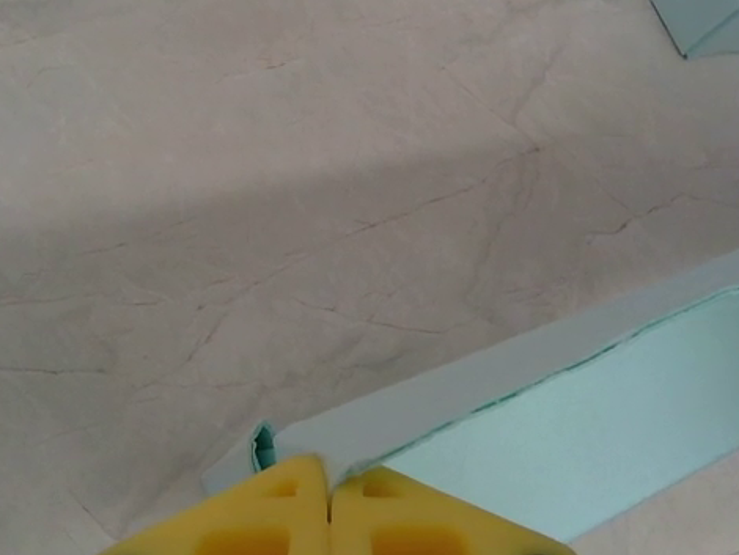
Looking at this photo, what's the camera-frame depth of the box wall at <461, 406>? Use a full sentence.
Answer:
The estimated depth of the box wall at <461, 406> from the camera is 3.7in.
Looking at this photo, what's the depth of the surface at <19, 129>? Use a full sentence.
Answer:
The estimated depth of the surface at <19, 129> from the camera is 8.4in.
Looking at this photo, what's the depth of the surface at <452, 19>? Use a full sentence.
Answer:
The estimated depth of the surface at <452, 19> from the camera is 11.8in.
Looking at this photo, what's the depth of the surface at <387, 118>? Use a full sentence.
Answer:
The estimated depth of the surface at <387, 118> from the camera is 10.6in.
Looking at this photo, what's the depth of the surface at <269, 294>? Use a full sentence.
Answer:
The estimated depth of the surface at <269, 294> from the camera is 8.9in.
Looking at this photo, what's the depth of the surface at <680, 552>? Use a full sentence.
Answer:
The estimated depth of the surface at <680, 552> from the camera is 10.0in.
